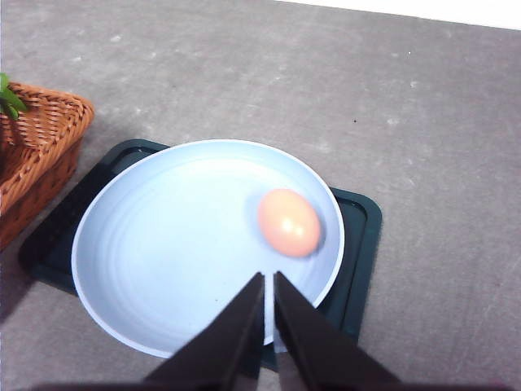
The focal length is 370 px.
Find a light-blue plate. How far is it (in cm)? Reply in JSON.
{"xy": [168, 244], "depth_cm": 29.4}
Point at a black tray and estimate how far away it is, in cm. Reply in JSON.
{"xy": [44, 256], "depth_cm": 29.2}
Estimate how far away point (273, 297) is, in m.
0.104
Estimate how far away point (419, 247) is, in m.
0.299
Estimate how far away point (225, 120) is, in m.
0.410
